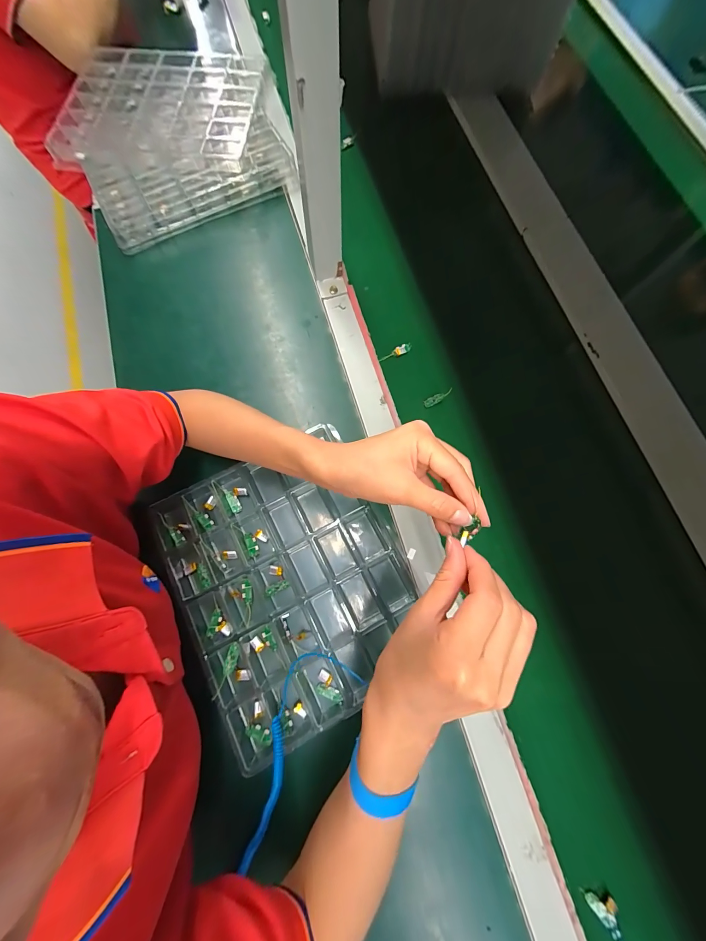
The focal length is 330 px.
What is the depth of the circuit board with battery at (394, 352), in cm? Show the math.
Endpoints: (379, 361), (411, 346)
Physical span ~ 5.2 cm
Apparent span = sqrt((411 - 379)**2 + (361 - 346)**2) = 35 px
Distance from the camera = focal length * physical span / apparent span = 330 * 5.2 / 35 = 49.0 cm
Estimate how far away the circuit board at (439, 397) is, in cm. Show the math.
Endpoints: (423, 404), (451, 391)
Physical span ~ 4.3 cm
Apparent span = sqrt((451 - 423)**2 + (404 - 391)**2) = 31 px
Distance from the camera = focal length * physical span / apparent span = 330 * 4.3 / 31 = 45.8 cm
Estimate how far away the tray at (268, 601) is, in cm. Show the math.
Endpoints: (236, 463), (335, 723)
Physical span ~ 32.8 cm
Apparent span = sqrt((335 - 236)**2 + (723 - 463)**2) = 278 px
Distance from the camera = focal length * physical span / apparent span = 330 * 32.8 / 278 = 38.9 cm
